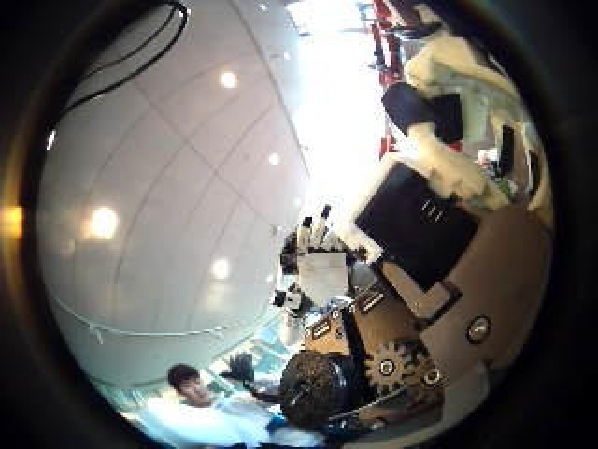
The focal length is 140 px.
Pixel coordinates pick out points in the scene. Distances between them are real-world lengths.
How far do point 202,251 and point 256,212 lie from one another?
122.4 cm

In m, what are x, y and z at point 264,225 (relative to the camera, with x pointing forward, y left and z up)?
(2.916, 0.630, -0.080)

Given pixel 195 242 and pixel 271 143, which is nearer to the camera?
pixel 195 242

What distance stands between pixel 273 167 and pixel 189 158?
1733mm

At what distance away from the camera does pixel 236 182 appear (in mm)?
2064

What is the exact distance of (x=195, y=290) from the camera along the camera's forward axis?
1.64 meters

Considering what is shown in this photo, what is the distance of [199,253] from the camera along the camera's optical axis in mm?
1677

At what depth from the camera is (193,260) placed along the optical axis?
1.60 meters

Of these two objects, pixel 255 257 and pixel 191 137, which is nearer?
pixel 191 137

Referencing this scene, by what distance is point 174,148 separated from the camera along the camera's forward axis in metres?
1.13

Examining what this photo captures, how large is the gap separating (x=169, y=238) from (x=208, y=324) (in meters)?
1.70

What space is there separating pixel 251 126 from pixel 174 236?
203.4cm

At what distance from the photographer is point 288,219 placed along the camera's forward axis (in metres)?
3.81

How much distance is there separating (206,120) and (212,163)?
0.58 meters

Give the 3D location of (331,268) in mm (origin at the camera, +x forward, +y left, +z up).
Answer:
(251, -69, -87)

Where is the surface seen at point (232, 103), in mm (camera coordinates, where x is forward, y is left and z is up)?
(1591, 917, 1745)

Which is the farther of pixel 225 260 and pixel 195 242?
pixel 225 260

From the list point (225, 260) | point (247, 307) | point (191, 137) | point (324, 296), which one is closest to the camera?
point (324, 296)

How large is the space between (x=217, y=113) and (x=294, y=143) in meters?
2.22

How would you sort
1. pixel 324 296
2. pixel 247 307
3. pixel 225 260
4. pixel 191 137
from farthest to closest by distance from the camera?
1. pixel 247 307
2. pixel 225 260
3. pixel 191 137
4. pixel 324 296

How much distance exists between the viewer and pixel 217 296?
203.1 cm

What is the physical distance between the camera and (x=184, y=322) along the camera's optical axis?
1435 millimetres

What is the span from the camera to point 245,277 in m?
2.62
